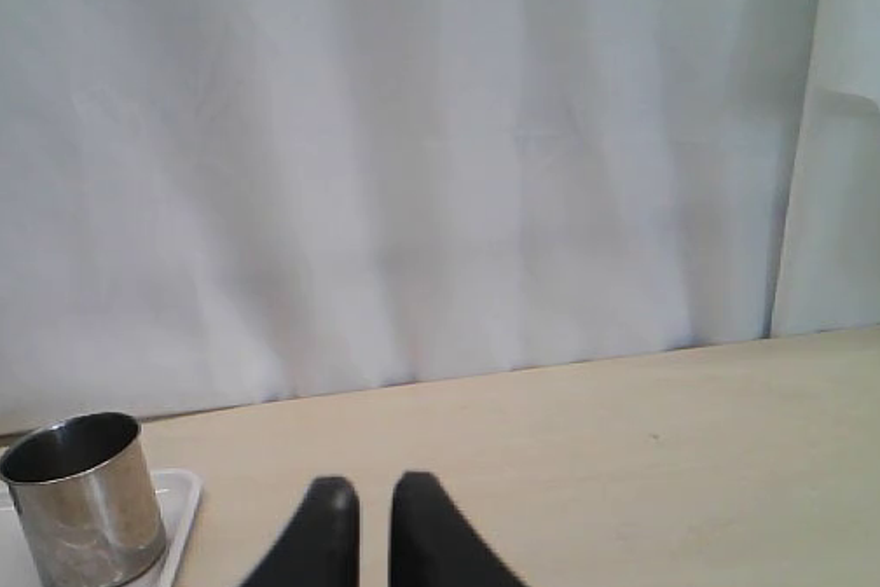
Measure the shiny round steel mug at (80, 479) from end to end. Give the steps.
Physical size ≈ 10.9 cm
Edge pixels: (59, 423), (119, 584)
Size in pixels = √((119 - 59)² + (584 - 423)²) = 172 px
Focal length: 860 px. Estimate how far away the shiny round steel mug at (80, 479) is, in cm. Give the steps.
Depth = focal length · physical size / size in pixels = 860 · 10.9 / 172 = 54.5 cm
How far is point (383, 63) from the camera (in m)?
0.634
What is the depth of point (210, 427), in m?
0.705
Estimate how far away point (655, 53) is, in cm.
64.8
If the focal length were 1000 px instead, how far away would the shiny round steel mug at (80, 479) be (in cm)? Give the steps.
Depth = focal length · physical size / size in pixels = 1000 · 10.9 / 172 = 63.4 cm
